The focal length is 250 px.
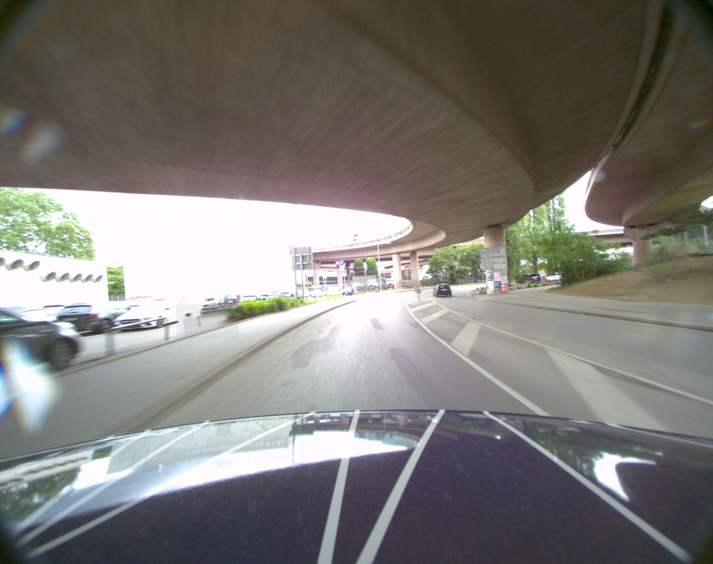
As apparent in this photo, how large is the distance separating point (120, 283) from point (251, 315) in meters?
82.0

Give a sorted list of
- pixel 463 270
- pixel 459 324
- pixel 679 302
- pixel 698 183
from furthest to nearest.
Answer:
pixel 463 270
pixel 698 183
pixel 679 302
pixel 459 324

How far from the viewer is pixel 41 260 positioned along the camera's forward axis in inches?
1021

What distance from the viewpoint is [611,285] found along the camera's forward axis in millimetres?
18171

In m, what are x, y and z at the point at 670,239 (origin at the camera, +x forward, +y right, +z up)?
(22.44, 28.04, 4.03)

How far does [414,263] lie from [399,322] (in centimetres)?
5426

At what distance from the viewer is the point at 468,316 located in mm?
11697

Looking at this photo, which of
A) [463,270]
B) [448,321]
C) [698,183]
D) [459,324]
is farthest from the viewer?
[463,270]

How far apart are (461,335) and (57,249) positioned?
64.2 m

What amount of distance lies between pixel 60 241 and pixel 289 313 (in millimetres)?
48028

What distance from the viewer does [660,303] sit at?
11.5 meters

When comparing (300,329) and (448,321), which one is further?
(448,321)

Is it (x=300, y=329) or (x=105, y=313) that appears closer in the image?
(x=300, y=329)

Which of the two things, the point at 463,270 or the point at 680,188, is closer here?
the point at 680,188

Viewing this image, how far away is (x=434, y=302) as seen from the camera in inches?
778

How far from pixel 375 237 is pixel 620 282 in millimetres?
46384

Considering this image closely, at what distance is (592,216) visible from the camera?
43.8 metres

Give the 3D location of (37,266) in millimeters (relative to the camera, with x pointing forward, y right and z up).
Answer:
(25292, -32327, 1850)

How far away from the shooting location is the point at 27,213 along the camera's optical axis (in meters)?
34.3

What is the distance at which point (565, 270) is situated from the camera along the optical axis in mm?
25806

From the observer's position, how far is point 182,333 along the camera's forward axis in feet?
38.7

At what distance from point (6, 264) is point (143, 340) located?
25825 millimetres

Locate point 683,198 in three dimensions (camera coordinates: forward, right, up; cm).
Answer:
(2167, 2814, 748)
